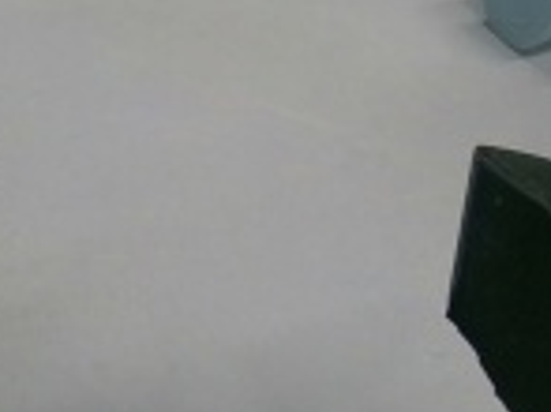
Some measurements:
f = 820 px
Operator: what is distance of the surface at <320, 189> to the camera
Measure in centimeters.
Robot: 20 centimeters
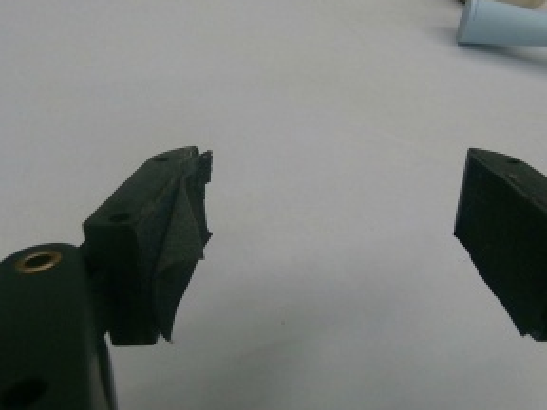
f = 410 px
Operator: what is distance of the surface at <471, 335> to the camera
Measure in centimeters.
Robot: 14 centimeters
